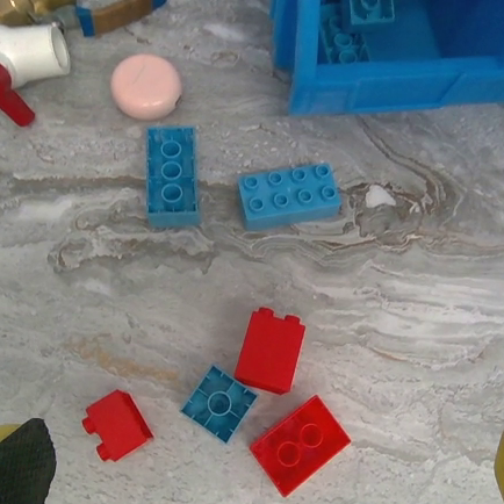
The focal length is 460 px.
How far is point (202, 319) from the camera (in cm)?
28.7
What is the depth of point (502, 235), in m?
0.33
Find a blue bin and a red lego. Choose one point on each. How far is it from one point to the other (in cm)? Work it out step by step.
Blue bin: at (445, 31), depth ≈ 36.1 cm
Red lego: at (308, 438), depth ≈ 25.2 cm
Offset in the image plane ≈ 31.0 cm
Depth offset = 36.1 - 25.2 = 10.9 cm
Distance = sqrt(offset in the image plane^2 + depth offset^2) = sqrt(31.0^2 + 10.9^2) = 32.9 cm
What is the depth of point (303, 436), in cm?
25.2
